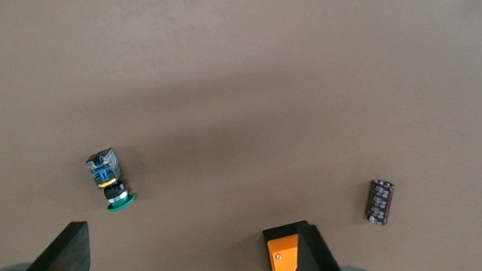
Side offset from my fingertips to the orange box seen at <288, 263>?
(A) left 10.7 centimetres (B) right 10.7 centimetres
(B) right 10.7 centimetres
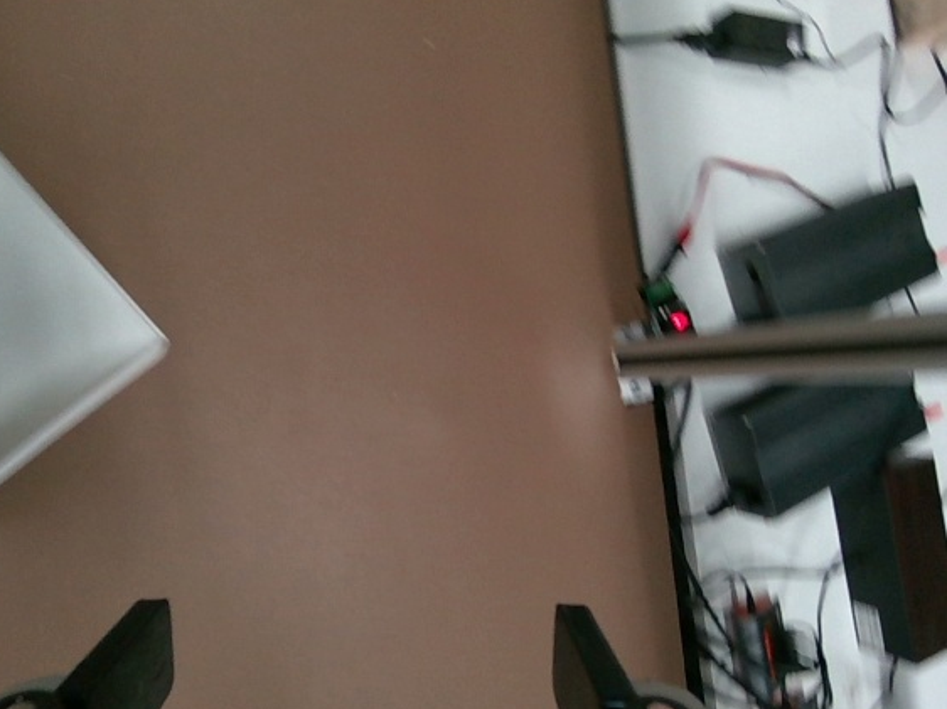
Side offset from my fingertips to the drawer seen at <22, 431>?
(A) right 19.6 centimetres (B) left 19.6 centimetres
(B) left 19.6 centimetres
